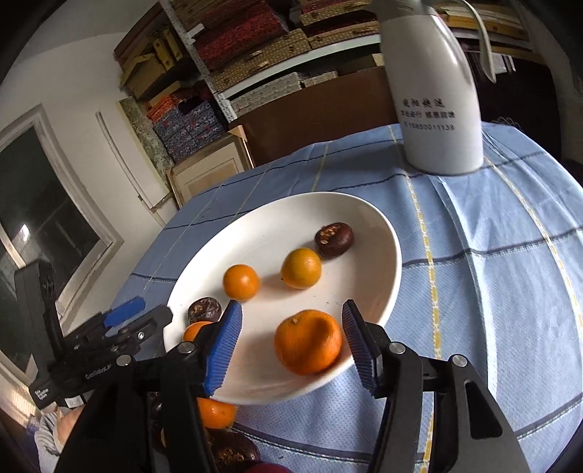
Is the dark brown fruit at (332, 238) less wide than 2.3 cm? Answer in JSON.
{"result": false}
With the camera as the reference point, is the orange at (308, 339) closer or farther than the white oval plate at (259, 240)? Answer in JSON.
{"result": "closer"}
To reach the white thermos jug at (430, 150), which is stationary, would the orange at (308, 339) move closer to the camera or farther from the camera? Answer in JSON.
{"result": "farther"}
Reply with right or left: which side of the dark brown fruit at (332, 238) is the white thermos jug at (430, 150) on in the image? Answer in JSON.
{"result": "right"}
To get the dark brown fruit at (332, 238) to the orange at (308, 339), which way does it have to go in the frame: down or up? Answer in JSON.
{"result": "down"}
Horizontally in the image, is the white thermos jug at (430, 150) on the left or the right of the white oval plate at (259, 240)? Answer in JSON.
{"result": "right"}
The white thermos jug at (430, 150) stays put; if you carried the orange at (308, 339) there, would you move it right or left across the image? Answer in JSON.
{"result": "right"}
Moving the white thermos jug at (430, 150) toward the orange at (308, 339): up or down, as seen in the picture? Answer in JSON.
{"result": "down"}
